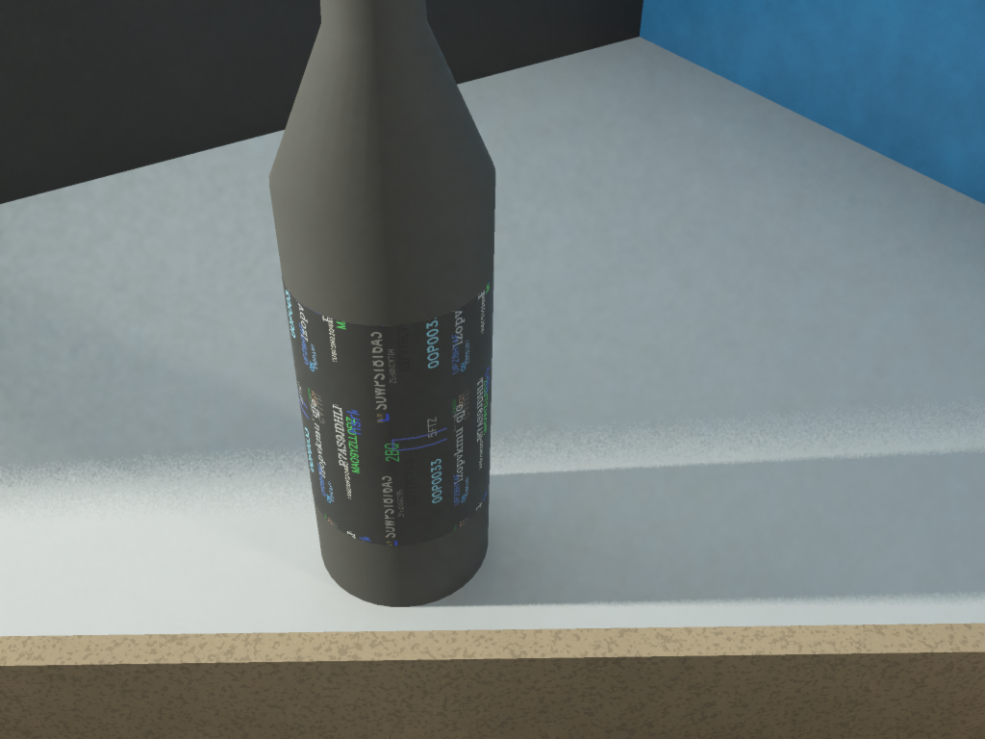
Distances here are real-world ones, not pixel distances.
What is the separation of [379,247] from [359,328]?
0.033 metres

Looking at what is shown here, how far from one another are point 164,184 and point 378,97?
1.491 feet

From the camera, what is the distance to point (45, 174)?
68.2 centimetres

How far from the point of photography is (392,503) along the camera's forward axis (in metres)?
0.382

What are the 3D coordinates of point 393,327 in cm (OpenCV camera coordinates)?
(-3.3, -1.4, 32.9)

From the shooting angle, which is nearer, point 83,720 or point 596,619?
point 83,720

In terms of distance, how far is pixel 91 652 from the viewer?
20.6 cm

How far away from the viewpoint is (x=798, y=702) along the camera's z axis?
22.1 cm

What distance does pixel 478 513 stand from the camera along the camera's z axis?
416mm

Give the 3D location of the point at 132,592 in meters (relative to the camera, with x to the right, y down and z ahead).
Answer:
(-0.155, 0.096, 0.427)

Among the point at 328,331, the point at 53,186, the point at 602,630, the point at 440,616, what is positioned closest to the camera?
the point at 602,630

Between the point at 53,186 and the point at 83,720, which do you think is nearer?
the point at 83,720

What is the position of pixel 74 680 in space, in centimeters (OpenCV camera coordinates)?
(-8.7, 6.5, 20.8)

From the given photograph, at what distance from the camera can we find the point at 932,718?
0.226m

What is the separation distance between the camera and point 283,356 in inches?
21.79

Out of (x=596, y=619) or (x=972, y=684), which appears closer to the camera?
(x=972, y=684)

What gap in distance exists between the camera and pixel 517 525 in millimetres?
460

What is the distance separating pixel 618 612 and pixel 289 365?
0.233 m

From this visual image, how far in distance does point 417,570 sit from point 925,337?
34.4cm

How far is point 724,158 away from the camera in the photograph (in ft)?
2.445

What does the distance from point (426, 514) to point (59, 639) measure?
0.192 metres

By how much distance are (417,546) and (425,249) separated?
0.457ft

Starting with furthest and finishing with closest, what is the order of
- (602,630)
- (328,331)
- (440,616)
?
(440,616), (328,331), (602,630)
